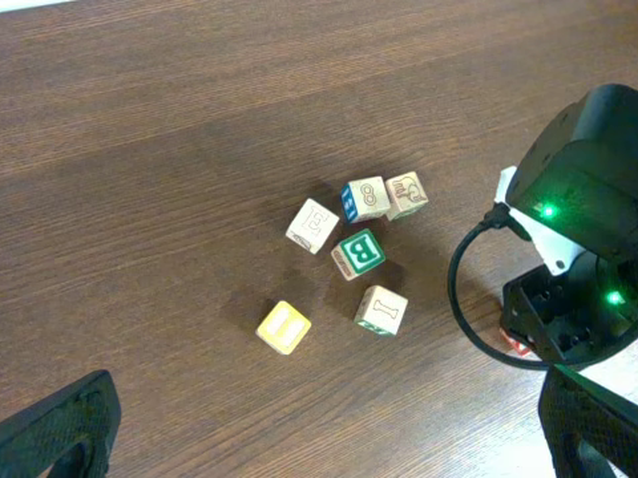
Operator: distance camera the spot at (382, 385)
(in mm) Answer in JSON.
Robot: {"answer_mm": 355}
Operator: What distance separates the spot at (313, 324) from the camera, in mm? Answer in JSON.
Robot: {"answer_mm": 358}
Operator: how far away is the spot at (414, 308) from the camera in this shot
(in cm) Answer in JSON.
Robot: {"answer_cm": 37.8}
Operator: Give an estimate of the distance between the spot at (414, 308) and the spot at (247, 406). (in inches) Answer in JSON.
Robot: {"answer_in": 6.3}
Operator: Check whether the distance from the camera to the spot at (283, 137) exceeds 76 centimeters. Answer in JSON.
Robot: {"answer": false}
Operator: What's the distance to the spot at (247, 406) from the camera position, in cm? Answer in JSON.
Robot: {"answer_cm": 33.2}
